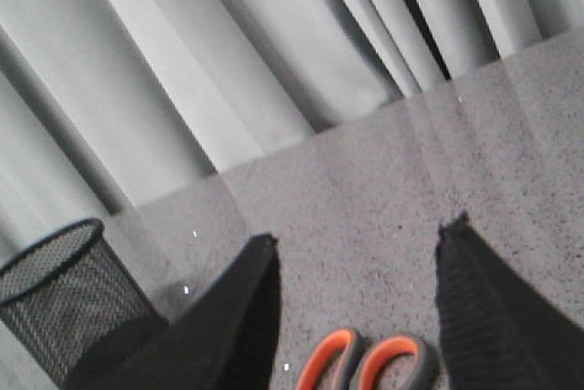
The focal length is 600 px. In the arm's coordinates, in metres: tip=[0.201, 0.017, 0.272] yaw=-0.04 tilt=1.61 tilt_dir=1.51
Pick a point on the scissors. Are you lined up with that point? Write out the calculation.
Scissors: pixel (369, 383)
Going straight down, the gripper lands: below the image
Gap right in the image ~ -0.071 m
Gap up in the image ~ 0.147 m
Image right, in the arm's axes = (cos(yaw), sin(yaw)) = (cos(-0.04), sin(-0.04)) = (0.999, -0.040)
Image up, in the arm's axes = (-sin(yaw), cos(yaw)) = (0.040, 0.999)
Move = gap right * image right + gap up * image up = -0.071 * (0.999, -0.040) + 0.147 * (0.040, 0.999) = (-0.065, 0.150) m
New position = tip + move = (0.201, 0.017) + (-0.065, 0.150) = (0.136, 0.167) m
Distance to move = sqrt((-0.065)**2 + 0.150**2) = 0.163 m
Lined up (within 0.02 m)? 0.163 >= 0.02, so no
